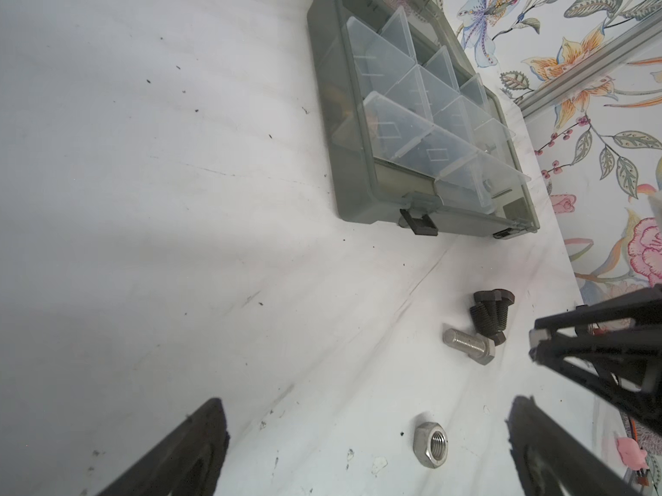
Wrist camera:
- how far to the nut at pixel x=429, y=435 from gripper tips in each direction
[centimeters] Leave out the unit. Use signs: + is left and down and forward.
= [-4.4, +11.2, +6.5]
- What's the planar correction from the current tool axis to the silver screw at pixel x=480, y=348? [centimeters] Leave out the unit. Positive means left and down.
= [-10.5, +10.6]
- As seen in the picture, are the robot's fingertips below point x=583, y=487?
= no
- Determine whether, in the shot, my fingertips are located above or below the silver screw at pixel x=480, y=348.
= below
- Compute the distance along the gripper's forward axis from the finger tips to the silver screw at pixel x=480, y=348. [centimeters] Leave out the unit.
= 13.7
